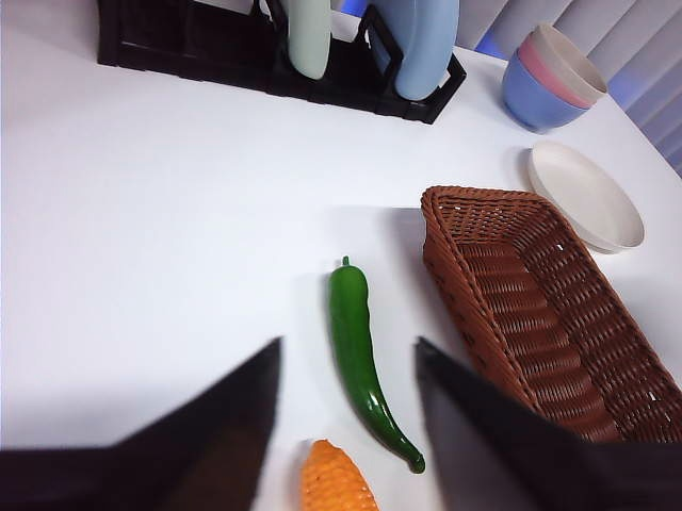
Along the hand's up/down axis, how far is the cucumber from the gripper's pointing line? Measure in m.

0.122 m down

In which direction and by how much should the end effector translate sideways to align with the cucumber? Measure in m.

0.010 m right

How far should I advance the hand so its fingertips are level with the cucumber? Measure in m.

0.185 m

